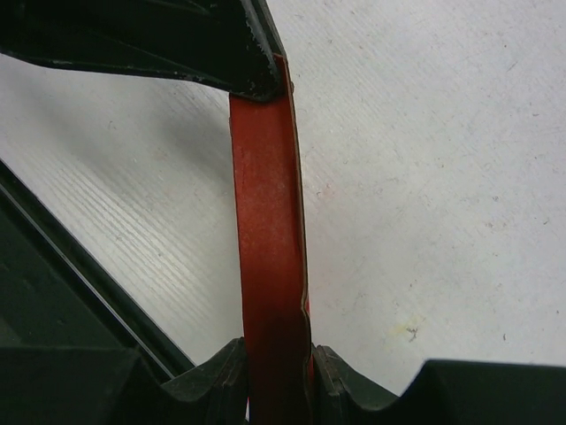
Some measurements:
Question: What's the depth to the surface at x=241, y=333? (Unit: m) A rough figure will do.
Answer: 0.20 m.

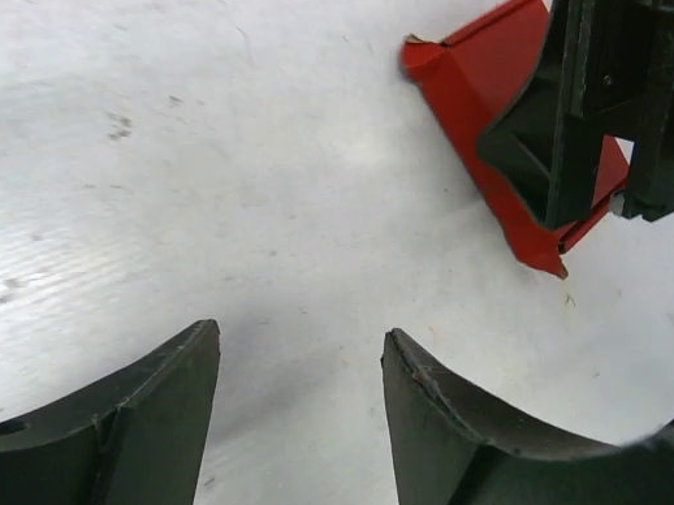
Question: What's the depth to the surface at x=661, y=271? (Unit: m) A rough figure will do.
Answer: 0.35 m.

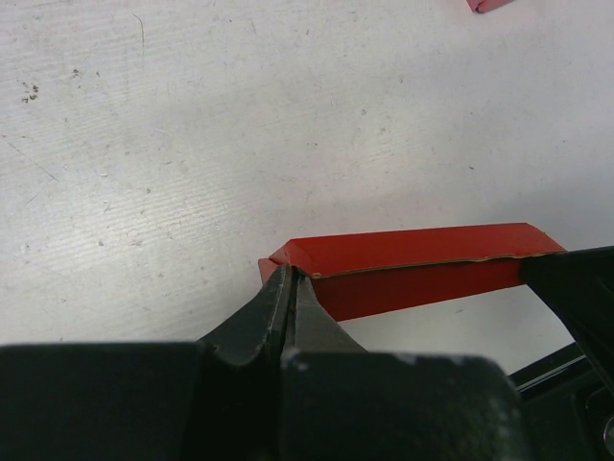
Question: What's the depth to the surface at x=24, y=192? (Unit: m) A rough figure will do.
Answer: 0.21 m.

